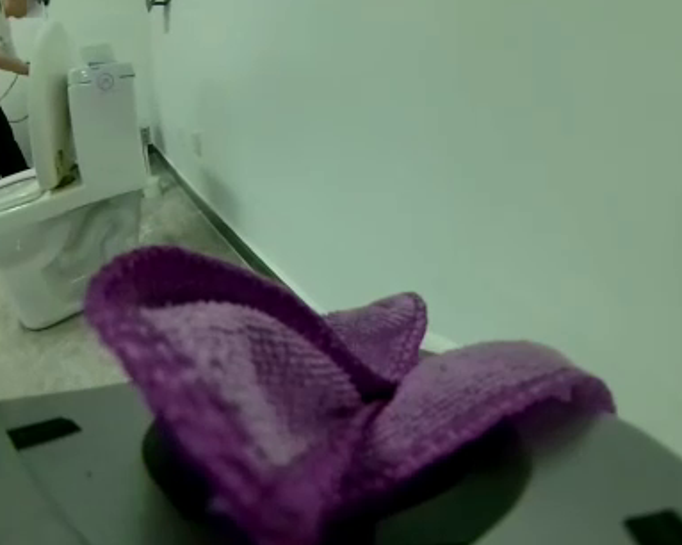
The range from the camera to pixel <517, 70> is 7.4 inches.
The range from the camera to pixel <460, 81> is 9.2 inches.
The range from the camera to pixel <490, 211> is 11.1 inches.
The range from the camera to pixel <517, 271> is 11.5 inches.
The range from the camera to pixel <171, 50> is 32.0 inches.
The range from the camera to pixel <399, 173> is 13.8 inches.
